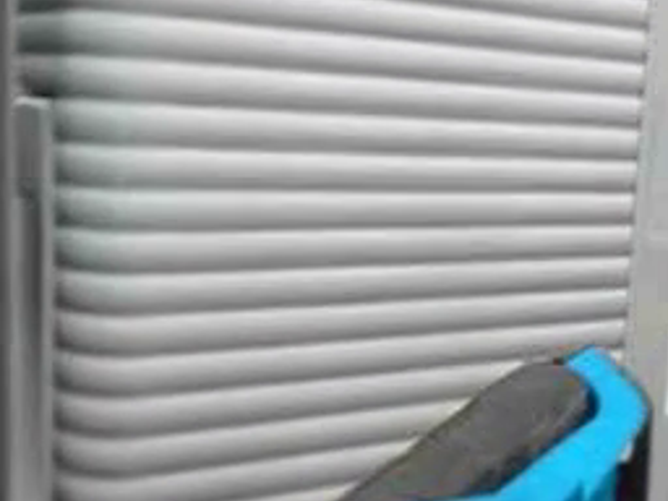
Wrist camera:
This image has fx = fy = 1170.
> what is distance of the point at <418, 397> to the camera
23.4 cm.
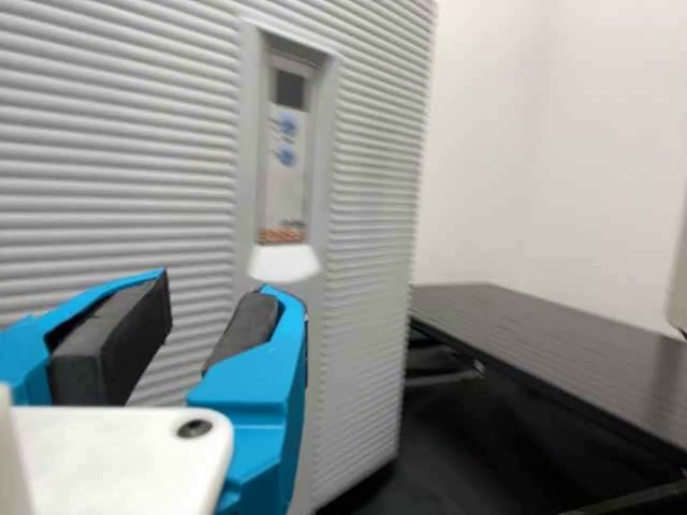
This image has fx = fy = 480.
> what is distance of the point at <112, 114> to the camera
22.5 cm.
